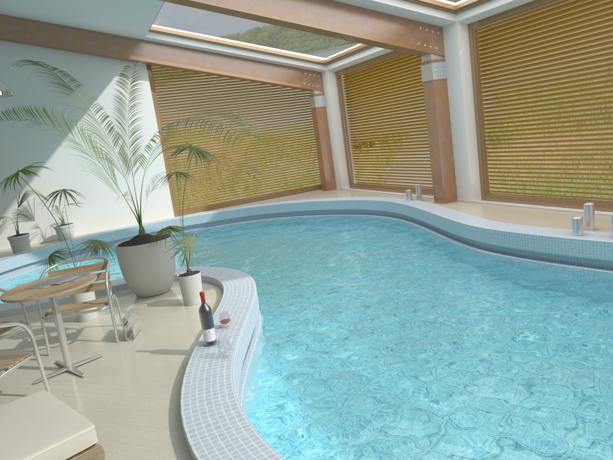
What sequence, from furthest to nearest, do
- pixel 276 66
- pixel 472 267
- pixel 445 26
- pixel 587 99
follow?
pixel 276 66 > pixel 445 26 > pixel 587 99 > pixel 472 267

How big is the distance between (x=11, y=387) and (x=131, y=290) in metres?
2.15

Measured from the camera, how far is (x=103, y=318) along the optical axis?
18.3 ft

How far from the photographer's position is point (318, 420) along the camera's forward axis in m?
3.54

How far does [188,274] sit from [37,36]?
839 centimetres

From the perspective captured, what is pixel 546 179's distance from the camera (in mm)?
15664

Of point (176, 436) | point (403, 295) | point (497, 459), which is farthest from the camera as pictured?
point (403, 295)

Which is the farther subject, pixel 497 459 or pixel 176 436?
pixel 176 436

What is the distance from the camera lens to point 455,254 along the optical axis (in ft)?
23.4

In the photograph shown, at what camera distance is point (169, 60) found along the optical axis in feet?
40.1

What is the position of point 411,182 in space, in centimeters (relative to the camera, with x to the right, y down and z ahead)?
(234, -104, 1180)

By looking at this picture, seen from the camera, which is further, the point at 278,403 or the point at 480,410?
the point at 278,403

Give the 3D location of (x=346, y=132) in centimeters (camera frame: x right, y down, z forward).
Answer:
(103, -252, 1369)

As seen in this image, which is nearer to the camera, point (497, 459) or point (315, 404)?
point (497, 459)

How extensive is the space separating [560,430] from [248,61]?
11.6 metres

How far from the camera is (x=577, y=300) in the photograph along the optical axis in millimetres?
4942

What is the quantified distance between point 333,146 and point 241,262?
635 cm

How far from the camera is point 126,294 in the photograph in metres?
6.43

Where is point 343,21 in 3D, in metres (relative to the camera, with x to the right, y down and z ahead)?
(0.60, -3.31, 8.45)

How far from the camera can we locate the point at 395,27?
8823 millimetres

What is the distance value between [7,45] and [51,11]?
1.64m

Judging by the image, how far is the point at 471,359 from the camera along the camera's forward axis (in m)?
4.09

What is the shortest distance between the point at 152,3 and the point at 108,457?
27.5 ft
